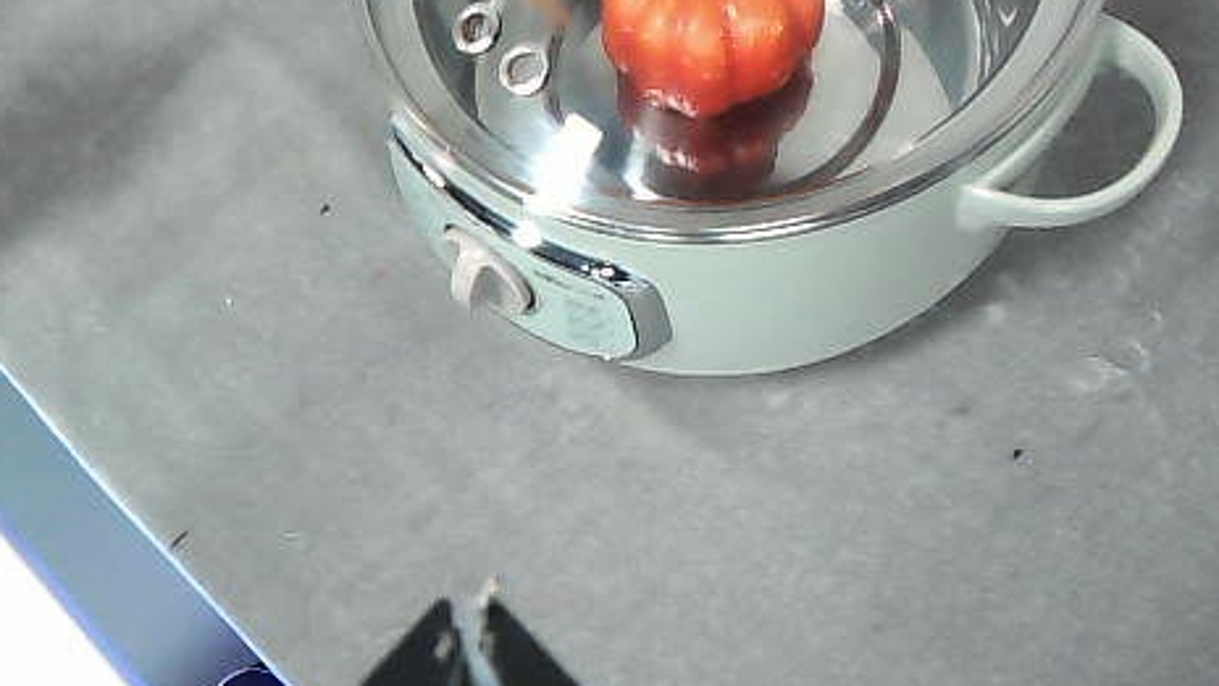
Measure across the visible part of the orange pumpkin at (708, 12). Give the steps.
Real size: about 7.4 cm
Edges: (606, 16), (823, 8)
Size in the image = sqrt((823 - 606)^2 + (16 - 8)^2) = 217 px
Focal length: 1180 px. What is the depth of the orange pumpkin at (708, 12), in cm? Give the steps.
Distance = focal length * real size / size in the image = 1180 * 7.4 / 217 = 40.2 cm
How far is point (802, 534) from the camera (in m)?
0.444
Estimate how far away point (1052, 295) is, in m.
0.454
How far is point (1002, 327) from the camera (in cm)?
45.4
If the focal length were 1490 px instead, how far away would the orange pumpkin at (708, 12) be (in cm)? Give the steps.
Distance = focal length * real size / size in the image = 1490 * 7.4 / 217 = 50.8 cm
